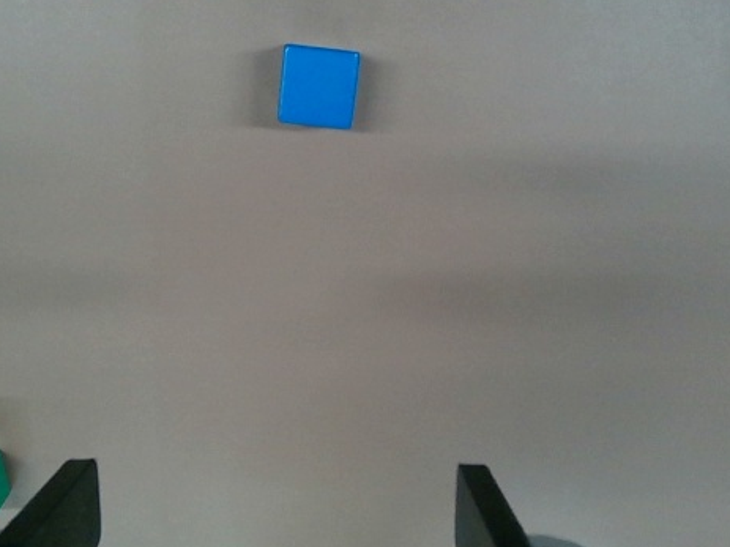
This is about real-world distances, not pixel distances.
Pixel 67,415 and pixel 273,396 sit about 180 mm from each other.
From the camera's viewpoint, the closer of pixel 544,5 and pixel 535,508 is pixel 544,5.
Measured from the camera, pixel 322,0 is 417 mm away.
Pixel 273,396 has a depth from the camera of 525 mm.
